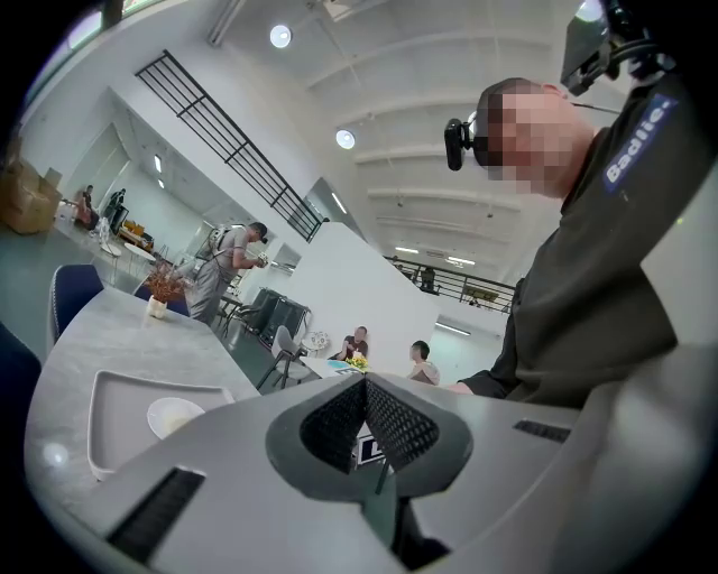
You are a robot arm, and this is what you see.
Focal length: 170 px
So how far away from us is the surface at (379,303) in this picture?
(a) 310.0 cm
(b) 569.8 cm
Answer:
a
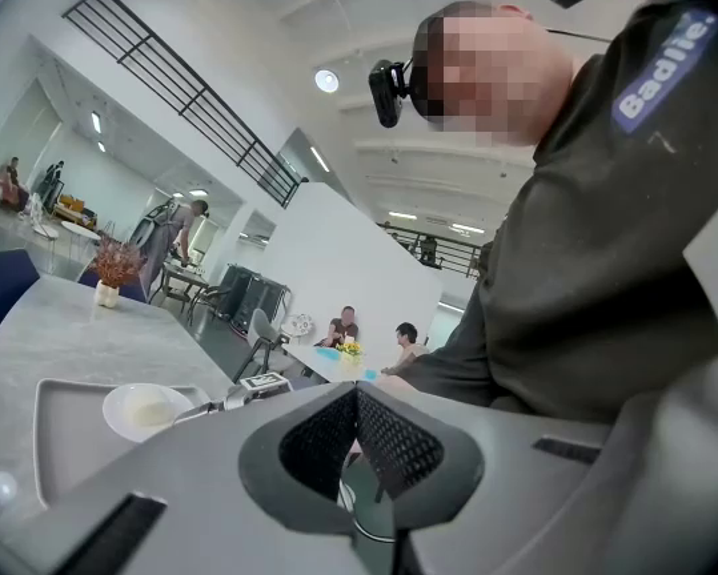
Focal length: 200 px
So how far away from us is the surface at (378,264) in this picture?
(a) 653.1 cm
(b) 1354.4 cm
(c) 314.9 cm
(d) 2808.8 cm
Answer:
c
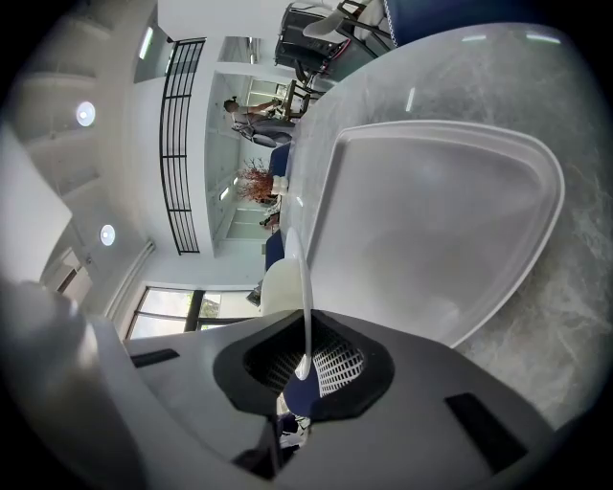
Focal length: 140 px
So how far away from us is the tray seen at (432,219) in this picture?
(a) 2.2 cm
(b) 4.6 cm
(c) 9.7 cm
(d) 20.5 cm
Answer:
c
